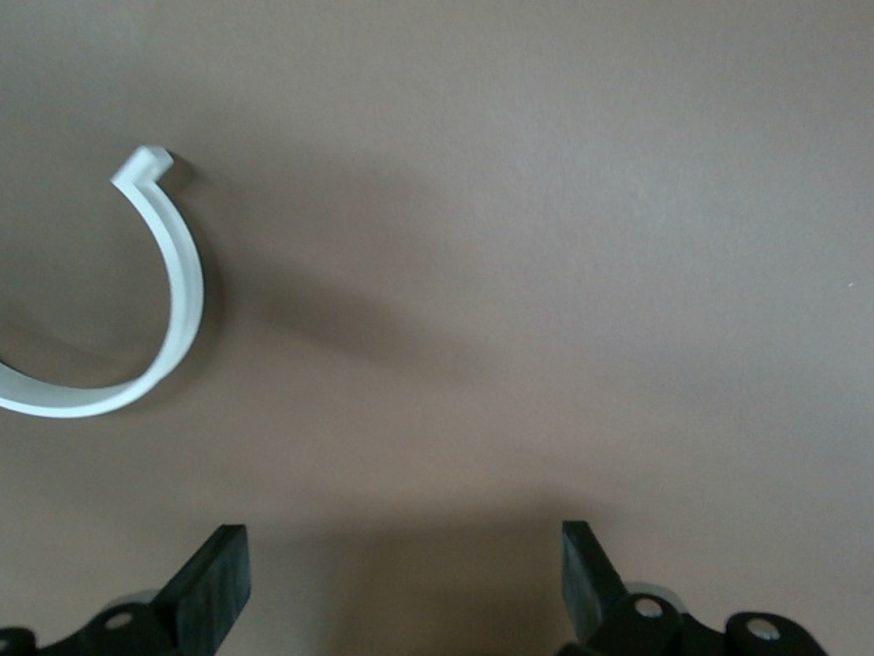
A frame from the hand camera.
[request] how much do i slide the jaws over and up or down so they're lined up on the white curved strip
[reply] That's 234 mm to the left and 13 mm up.
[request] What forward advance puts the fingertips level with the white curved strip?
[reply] Estimated 145 mm.
